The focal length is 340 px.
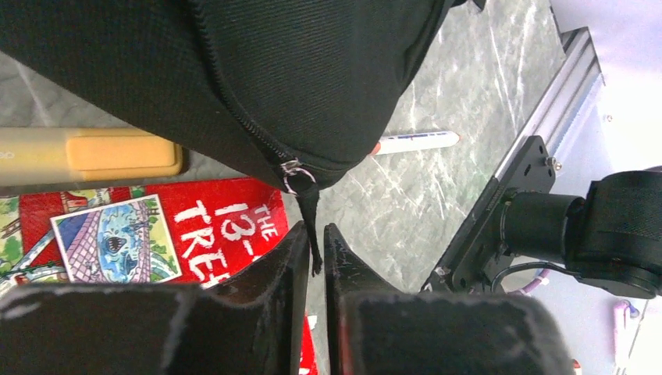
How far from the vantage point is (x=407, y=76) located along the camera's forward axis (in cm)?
24.3

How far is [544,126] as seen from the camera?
38.2 cm

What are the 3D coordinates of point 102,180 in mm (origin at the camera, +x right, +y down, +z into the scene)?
(-99, -4, 146)

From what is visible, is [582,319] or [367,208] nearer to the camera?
[367,208]

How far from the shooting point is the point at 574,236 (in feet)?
0.886

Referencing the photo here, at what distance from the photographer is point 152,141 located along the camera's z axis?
0.154m

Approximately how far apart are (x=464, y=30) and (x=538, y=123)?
15.4cm

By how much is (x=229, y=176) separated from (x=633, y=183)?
0.929 ft

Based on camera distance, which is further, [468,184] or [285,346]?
[468,184]

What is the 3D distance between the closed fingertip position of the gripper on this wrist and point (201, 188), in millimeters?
60

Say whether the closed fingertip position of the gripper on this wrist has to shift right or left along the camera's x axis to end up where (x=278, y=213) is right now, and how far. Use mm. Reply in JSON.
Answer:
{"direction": "left", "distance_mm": 22}

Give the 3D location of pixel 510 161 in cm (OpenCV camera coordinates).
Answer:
(18.6, -2.9, 34.6)

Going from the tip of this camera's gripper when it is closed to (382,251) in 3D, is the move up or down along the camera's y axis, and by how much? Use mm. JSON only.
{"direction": "down", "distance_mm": 30}

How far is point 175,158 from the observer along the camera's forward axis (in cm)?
16.1

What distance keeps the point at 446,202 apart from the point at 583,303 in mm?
340

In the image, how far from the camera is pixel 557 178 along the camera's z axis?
40.8 cm

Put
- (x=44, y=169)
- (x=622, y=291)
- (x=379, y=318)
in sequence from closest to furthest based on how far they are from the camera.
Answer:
(x=379, y=318) → (x=44, y=169) → (x=622, y=291)

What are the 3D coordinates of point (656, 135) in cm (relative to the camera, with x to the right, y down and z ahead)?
(46.7, -7.7, 47.7)

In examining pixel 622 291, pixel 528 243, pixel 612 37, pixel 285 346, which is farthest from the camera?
pixel 612 37

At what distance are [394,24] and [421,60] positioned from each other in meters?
0.052

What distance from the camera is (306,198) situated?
0.137 m

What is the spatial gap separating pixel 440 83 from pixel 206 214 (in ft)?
0.723

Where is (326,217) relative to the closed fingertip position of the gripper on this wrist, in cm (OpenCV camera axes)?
(0.4, 0.1, 7.9)

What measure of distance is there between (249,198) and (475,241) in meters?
0.221

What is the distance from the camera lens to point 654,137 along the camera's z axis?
0.482 metres

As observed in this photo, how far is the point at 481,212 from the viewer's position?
32.0 cm

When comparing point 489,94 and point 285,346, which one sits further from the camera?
point 489,94
